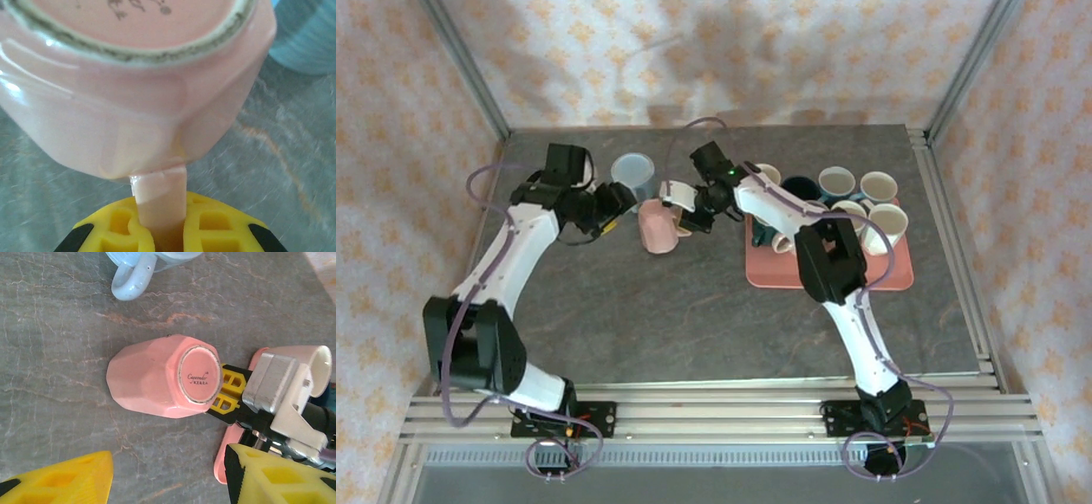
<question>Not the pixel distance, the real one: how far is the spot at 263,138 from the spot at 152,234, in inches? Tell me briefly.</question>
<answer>I get 4.7 inches.</answer>
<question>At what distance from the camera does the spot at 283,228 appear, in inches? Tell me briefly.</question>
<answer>Roughly 5.5 inches from the viewpoint.</answer>
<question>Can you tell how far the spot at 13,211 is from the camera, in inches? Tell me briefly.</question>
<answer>About 5.3 inches.</answer>
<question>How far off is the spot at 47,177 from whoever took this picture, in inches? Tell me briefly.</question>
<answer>Its depth is about 5.5 inches.</answer>
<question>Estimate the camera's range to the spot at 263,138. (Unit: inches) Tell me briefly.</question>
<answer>6.0 inches or so.</answer>
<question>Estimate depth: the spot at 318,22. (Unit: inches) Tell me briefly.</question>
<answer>4.5 inches from the camera.</answer>
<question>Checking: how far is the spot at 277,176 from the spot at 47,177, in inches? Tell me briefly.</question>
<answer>It comes to 6.3 inches.</answer>
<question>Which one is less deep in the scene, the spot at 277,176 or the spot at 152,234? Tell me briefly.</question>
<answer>the spot at 152,234</answer>
